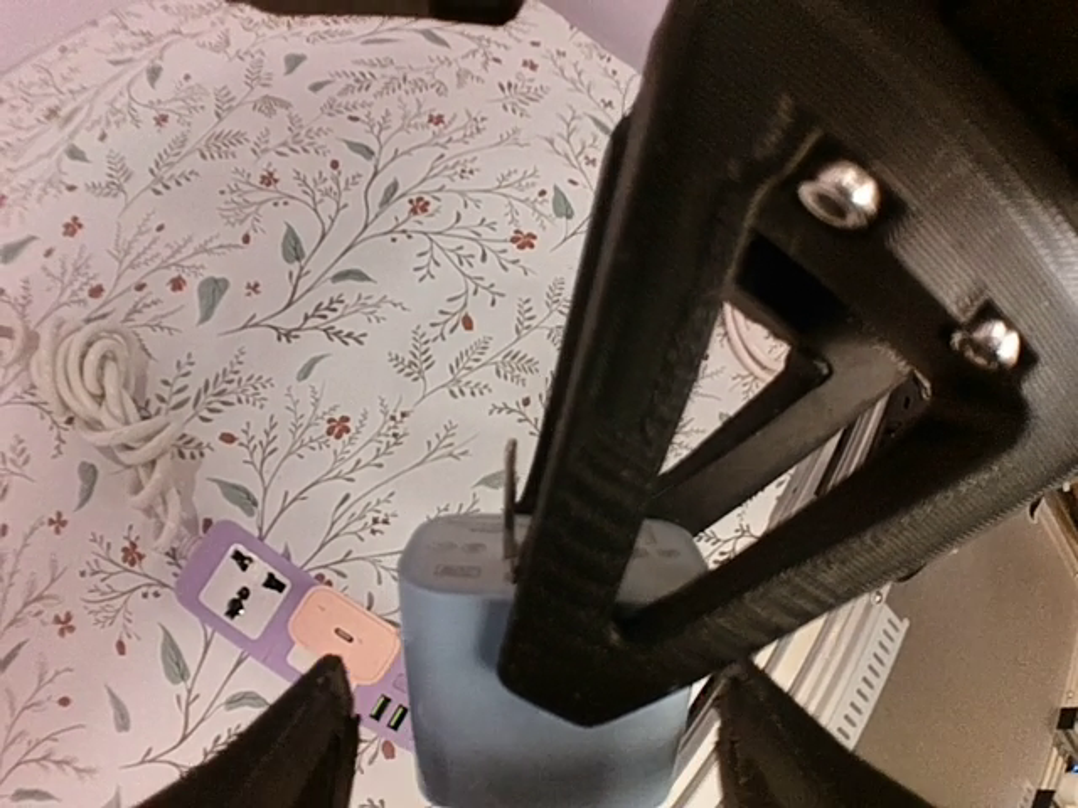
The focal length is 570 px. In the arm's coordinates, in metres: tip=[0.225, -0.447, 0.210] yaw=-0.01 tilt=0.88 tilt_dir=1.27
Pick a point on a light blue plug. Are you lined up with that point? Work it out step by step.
Light blue plug: pixel (467, 697)
Going straight down, the gripper lands at: (535, 692)
Error right in the image ≈ -0.017 m
Error up in the image ≈ 0.003 m
Image right, in the arm's axes = (cos(yaw), sin(yaw)) = (cos(-0.01), sin(-0.01)) = (1.000, -0.010)
Image up, in the arm's axes = (-sin(yaw), cos(yaw)) = (0.010, 1.000)
Move = error right × image right + error up × image up = -0.017 × (1.000, -0.010) + 0.003 × (0.010, 1.000) = (-0.017, 0.003) m
Target = tip + move = (0.225, -0.447) + (-0.017, 0.003) = (0.208, -0.444) m
Length of the move = √((-0.017)² + 0.003²) = 0.017 m
Lined up (within 0.02 m)? 0.017 < 0.02, so yes
